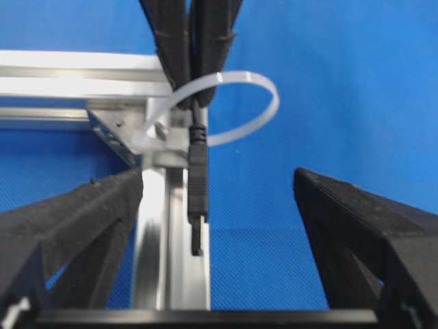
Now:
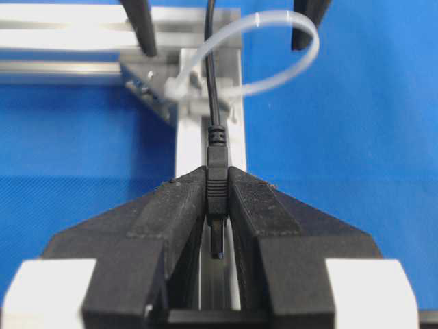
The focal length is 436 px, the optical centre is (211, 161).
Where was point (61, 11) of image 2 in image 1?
[30, 57]
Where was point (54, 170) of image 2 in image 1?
hidden
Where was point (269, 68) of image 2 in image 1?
[238, 116]
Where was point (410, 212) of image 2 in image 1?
hidden
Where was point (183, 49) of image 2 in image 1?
[150, 99]
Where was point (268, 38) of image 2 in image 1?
[238, 85]
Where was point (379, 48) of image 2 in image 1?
[346, 98]
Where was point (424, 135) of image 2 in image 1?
[389, 185]
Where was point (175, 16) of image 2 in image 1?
[144, 64]
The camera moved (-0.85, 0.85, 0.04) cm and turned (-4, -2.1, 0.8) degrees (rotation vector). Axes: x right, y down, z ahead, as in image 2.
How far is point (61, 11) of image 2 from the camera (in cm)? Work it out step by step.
Match in image 1: (30, 57)
Lens distortion: small
Corrected for the turn = (30, 57) rotated by (4, 2.1, -0.8) degrees = (44, 28)
Shift in x = 44 − 61 = -17 px
Pixels from centre = 44 − 211 = -167 px
Depth = (focal length × move right − pixels from centre × move ahead) / shift = (436 × (-0.85) − (-167) × 0.04) / (-17) = (-370.6 − (-6.68)) / (-17) = -363.92 / (-17) = 21.4 cm
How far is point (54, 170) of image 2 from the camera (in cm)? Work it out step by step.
Match in image 1: hidden, so can't triangulate
Depth by eye ≈ 20.0 cm
